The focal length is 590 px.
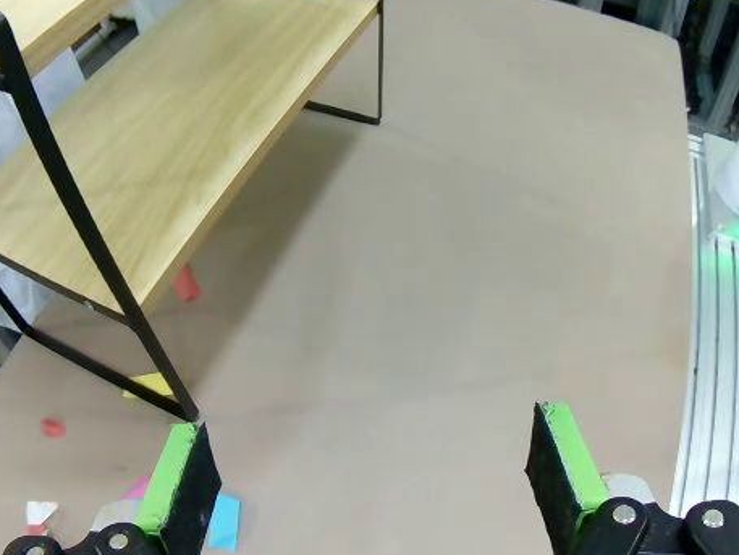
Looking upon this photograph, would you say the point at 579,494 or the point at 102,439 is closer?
the point at 579,494

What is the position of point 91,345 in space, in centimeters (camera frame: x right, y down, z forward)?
(-25.6, 6.5, 50.0)

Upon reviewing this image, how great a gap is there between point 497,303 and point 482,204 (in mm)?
122

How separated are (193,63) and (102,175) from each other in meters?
0.15

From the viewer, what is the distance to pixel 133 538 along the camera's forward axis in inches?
3.74

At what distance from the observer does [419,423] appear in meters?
0.47

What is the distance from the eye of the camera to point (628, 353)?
0.50 metres

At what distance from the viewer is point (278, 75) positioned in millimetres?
469

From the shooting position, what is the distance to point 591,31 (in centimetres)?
82.6

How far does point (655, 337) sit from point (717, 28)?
7.333 feet

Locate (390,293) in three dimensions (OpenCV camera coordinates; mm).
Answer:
(19, 15, 538)

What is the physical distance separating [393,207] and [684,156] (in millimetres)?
388

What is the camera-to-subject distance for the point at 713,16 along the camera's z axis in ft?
6.57

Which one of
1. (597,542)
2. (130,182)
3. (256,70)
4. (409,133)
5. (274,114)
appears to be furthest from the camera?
(409,133)

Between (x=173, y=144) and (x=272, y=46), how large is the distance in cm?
14.8

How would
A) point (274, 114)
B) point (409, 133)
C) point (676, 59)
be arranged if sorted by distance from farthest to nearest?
1. point (676, 59)
2. point (409, 133)
3. point (274, 114)

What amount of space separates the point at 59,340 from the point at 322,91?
43.4 cm

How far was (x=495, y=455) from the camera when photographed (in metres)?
0.45

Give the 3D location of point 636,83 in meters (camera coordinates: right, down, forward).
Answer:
(0.383, -0.270, 0.746)

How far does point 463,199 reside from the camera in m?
0.61

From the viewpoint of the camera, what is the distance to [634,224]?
59.1 centimetres

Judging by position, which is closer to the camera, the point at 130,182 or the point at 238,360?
the point at 130,182

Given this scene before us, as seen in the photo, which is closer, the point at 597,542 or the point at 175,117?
the point at 597,542
